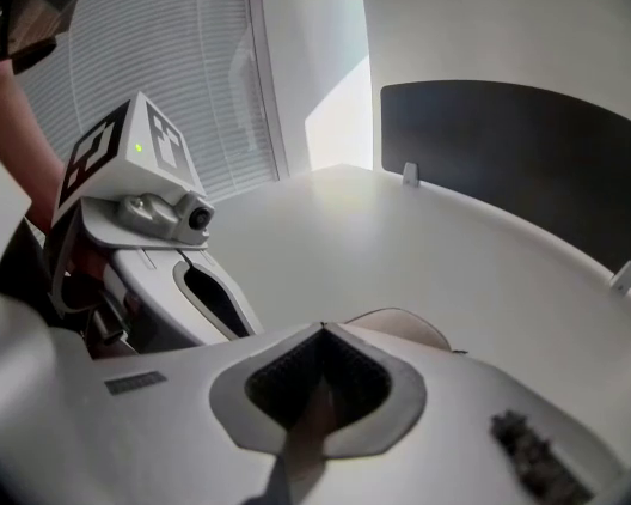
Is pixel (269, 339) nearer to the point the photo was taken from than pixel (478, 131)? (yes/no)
Yes.
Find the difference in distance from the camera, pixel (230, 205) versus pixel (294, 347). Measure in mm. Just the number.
427
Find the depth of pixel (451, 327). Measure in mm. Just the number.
156
